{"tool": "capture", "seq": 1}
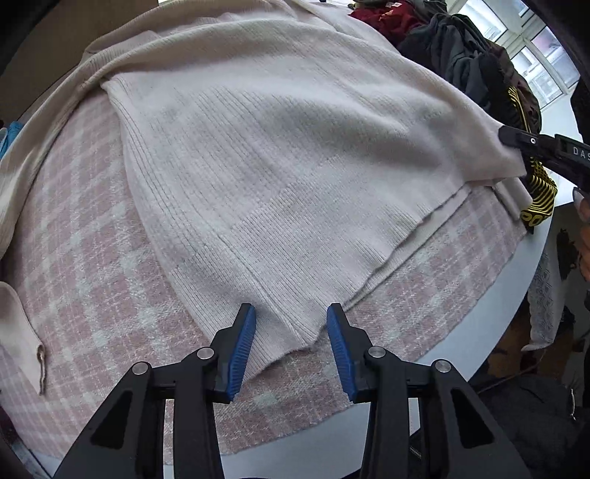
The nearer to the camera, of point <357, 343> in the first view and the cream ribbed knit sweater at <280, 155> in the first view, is point <357, 343> in the first view.
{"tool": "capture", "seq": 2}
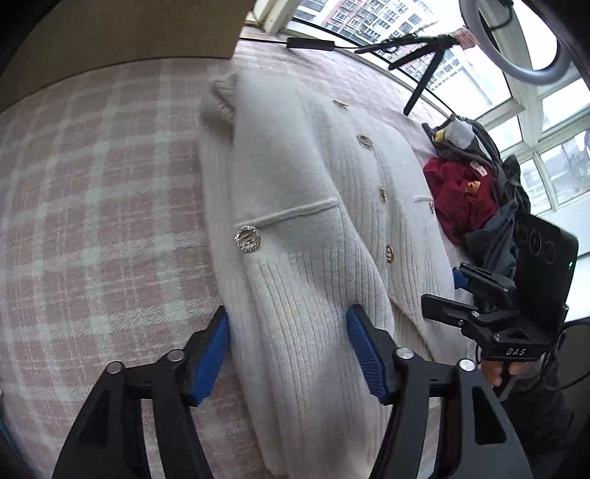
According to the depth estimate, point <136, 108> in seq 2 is 0.130 metres from the camera.
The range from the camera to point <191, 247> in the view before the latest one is 0.108 metres.
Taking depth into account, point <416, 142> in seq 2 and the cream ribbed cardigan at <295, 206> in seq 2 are 0.300 metres apart.
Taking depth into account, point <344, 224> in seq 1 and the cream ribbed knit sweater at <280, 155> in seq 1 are 0.056 metres apart.
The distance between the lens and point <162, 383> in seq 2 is 0.054 metres.
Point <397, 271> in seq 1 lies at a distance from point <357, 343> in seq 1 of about 0.069 metres.
